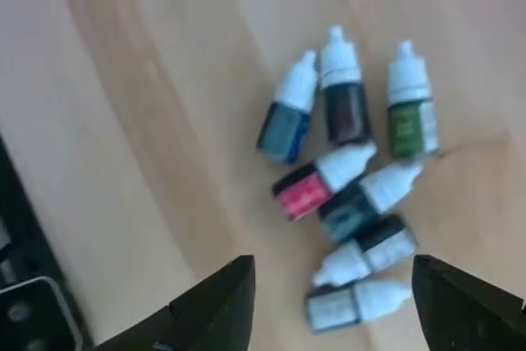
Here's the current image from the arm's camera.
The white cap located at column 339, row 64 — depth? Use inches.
Roughly 6.2 inches

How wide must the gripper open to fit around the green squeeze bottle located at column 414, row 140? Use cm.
Roughly 1.7 centimeters

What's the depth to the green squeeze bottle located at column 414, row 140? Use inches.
Roughly 6.2 inches

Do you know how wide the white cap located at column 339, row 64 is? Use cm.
Roughly 1.5 centimeters

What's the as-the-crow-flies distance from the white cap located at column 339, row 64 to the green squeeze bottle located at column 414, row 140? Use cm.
Roughly 4.4 centimeters

